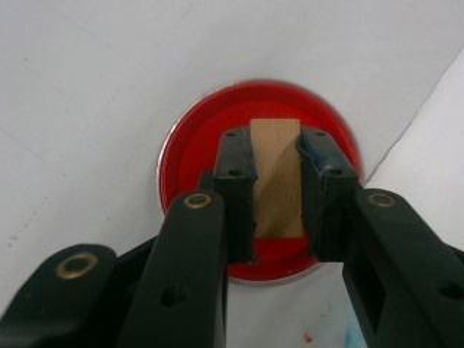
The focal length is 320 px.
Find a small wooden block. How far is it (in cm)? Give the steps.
Position in the image: (274, 134)
Edges: (274, 119), (277, 236)
Size in pixels = sqrt((277 - 274)^2 + (236 - 119)^2) = 117 px
Actual size ≈ 3.8 cm
Depth = focal length * actual size / size in pixels = 320 * 3.8 / 117 = 10.4 cm
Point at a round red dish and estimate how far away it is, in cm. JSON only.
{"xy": [260, 97], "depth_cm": 12.4}
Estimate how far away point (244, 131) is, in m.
0.105
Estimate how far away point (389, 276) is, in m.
0.060
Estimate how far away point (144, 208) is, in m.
0.132
